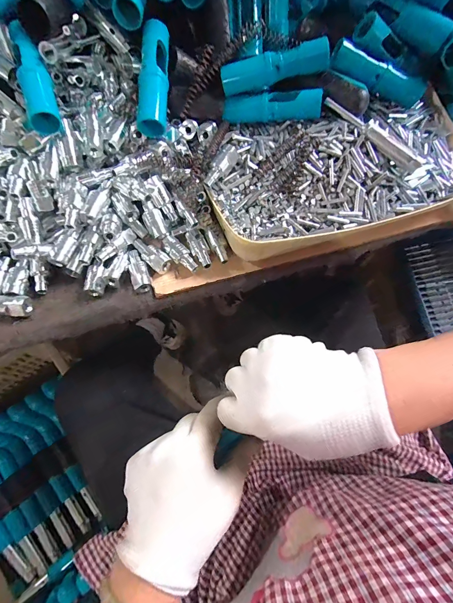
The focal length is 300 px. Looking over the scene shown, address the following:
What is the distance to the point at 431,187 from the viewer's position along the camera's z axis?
369 mm

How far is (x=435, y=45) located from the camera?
0.364 meters

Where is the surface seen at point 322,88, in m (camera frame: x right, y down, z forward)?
(0.116, -0.256, 0.357)

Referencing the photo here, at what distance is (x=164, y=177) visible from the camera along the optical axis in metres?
0.350

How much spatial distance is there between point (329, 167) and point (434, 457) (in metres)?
0.412

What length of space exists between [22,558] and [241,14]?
101.7 centimetres

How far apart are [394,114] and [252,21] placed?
211 millimetres

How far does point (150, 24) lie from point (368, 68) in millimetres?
261

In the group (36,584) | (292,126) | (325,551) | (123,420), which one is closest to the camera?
(325,551)

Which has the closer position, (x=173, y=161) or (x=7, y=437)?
(x=173, y=161)

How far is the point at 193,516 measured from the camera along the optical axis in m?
0.215

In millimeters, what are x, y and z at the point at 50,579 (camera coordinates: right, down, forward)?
(-355, 560, 599)

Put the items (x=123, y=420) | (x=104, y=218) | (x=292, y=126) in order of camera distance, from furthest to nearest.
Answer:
1. (x=123, y=420)
2. (x=292, y=126)
3. (x=104, y=218)

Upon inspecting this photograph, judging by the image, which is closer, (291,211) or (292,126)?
(291,211)

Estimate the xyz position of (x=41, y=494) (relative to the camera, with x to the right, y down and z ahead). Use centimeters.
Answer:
(-41.0, 42.8, 65.9)

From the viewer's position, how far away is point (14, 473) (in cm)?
66.6

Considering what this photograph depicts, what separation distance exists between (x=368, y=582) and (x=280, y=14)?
53.6cm

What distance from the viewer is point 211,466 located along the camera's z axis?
0.758ft

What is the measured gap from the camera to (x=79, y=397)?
47.2 cm

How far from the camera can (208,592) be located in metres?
0.320

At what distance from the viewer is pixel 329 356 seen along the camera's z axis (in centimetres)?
22.8

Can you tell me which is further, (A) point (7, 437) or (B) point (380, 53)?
(A) point (7, 437)

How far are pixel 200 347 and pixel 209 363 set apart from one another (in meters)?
0.056
